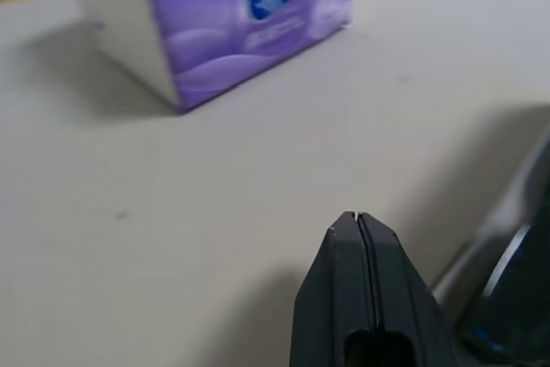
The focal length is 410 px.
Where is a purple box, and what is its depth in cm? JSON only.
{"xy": [235, 21], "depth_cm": 19.0}
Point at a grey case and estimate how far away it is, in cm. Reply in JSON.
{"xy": [475, 267], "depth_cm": 14.9}
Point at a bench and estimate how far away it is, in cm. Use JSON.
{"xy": [223, 192], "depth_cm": 17.4}
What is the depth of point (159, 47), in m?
0.175
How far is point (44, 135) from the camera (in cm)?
20.0
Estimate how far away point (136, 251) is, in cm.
15.7
